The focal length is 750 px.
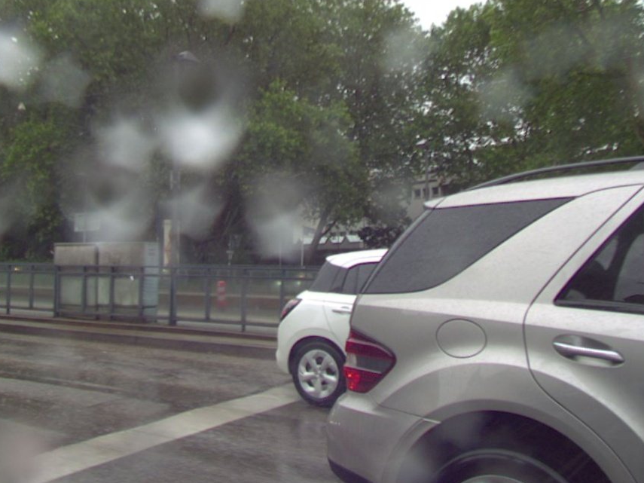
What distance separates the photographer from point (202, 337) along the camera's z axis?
35.8 feet

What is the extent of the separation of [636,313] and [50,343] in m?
9.77

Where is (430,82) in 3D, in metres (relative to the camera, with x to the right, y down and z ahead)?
(7.77, -11.32, 56.11)

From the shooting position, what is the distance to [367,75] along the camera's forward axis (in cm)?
5709

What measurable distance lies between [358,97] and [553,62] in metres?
23.9

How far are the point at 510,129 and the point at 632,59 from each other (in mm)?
19213

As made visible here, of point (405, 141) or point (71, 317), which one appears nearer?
point (71, 317)

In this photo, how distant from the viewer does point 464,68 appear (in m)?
53.4

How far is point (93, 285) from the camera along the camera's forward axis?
1314 cm

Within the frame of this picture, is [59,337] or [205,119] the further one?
[205,119]

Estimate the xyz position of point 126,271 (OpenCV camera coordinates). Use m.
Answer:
(-3.38, 0.50, 12.64)

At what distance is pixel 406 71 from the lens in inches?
2339

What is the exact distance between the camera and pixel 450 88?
56119mm

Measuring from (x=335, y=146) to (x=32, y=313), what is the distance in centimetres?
3151

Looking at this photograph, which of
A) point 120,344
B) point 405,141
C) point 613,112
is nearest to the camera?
point 120,344

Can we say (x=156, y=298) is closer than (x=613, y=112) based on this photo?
Yes

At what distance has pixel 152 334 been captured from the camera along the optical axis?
11.4 metres

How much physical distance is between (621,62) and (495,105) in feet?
79.7

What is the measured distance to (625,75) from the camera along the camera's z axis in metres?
32.3

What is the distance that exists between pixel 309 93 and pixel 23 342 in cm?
3990

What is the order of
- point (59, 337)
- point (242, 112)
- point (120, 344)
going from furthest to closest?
1. point (242, 112)
2. point (59, 337)
3. point (120, 344)

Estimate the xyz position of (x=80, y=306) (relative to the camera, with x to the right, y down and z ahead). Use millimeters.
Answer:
(-4375, 1141, 13184)

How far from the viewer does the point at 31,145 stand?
42458 mm
